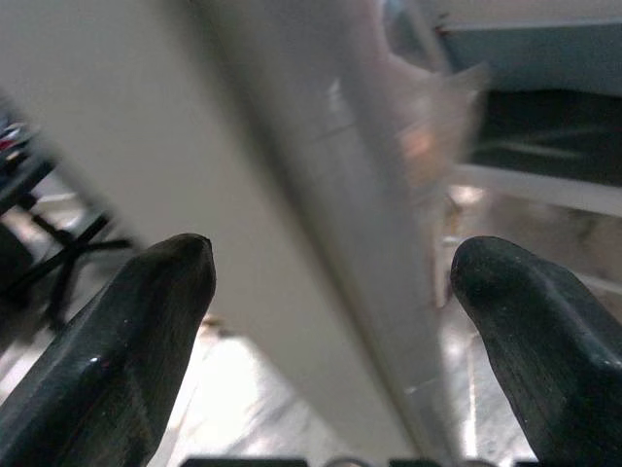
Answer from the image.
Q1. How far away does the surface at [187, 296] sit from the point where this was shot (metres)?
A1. 0.084 m

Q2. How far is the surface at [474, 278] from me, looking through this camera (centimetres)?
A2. 9.0 cm

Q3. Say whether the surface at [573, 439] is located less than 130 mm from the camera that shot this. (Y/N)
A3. Y

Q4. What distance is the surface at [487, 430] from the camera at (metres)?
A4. 0.701 m

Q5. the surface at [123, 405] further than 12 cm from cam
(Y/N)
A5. N

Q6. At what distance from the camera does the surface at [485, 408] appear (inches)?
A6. 28.5 in

